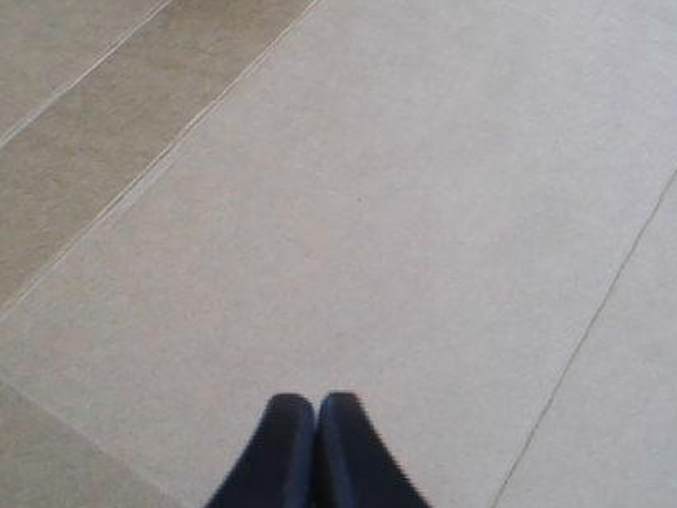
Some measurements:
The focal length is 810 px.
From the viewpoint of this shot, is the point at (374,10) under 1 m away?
yes
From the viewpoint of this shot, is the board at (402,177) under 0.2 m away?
no
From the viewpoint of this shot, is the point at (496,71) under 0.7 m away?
yes
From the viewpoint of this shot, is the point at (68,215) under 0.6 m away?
yes
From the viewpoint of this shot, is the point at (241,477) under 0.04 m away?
no
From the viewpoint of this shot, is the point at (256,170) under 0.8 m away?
yes
